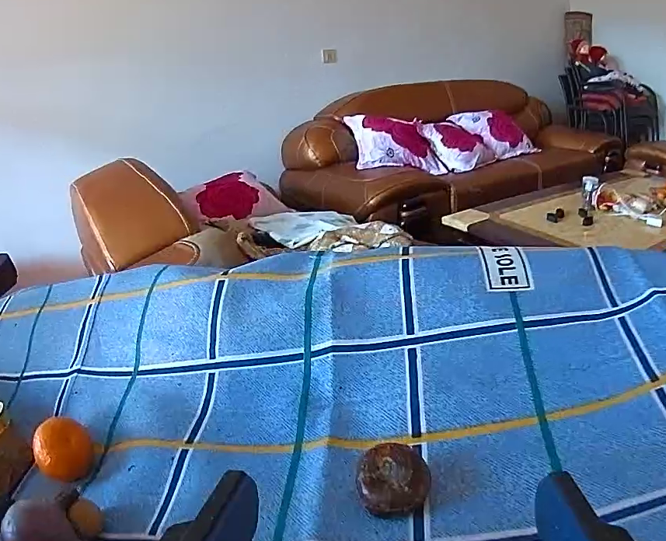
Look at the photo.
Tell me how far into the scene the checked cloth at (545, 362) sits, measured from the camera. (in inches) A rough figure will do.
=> Approximately 11 inches
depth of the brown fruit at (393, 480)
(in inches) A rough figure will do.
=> Approximately 9 inches
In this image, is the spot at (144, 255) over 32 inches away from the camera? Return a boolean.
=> True
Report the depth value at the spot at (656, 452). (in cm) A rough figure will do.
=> Approximately 20 centimetres
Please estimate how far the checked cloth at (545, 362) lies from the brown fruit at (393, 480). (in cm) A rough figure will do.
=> Approximately 14 centimetres
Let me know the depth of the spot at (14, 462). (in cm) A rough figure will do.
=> Approximately 30 centimetres
